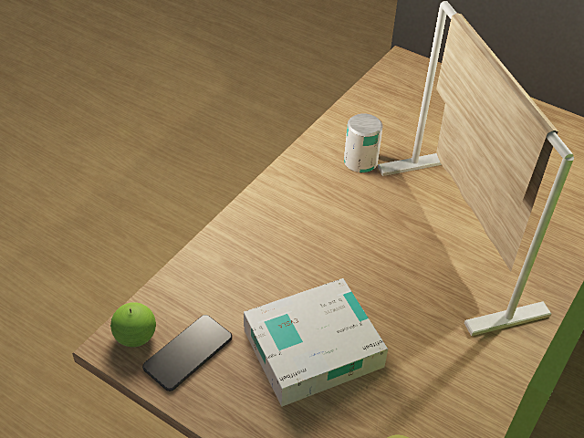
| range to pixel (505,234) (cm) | 139 |
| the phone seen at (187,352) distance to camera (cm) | 134 |
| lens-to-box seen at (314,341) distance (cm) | 131 |
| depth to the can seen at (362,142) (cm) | 162 |
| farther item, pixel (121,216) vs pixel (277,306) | pixel (121,216) |
